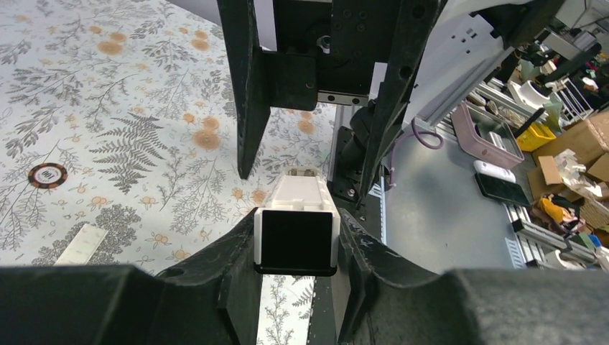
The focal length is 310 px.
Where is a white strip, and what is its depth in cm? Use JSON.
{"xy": [79, 251], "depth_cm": 36.5}
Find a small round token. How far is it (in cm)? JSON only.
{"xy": [47, 175], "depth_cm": 40.0}
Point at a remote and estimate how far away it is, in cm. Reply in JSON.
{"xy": [485, 168], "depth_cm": 84.9}
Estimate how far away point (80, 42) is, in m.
0.556
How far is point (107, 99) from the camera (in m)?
0.508
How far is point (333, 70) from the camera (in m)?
0.235
